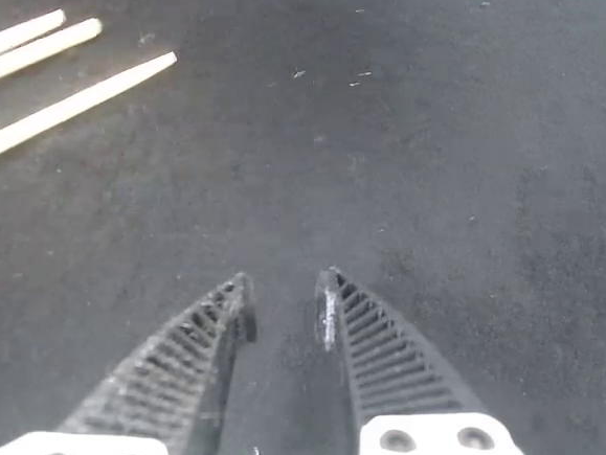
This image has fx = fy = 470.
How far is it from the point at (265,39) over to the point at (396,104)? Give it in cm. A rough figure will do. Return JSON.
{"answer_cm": 6}
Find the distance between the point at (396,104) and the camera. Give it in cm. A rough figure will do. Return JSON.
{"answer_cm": 18}
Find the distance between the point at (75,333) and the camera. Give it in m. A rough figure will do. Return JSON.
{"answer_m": 0.15}
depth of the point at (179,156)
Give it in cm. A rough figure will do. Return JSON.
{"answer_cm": 17}
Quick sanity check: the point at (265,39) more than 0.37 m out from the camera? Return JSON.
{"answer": false}
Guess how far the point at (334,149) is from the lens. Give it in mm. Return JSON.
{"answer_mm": 175}
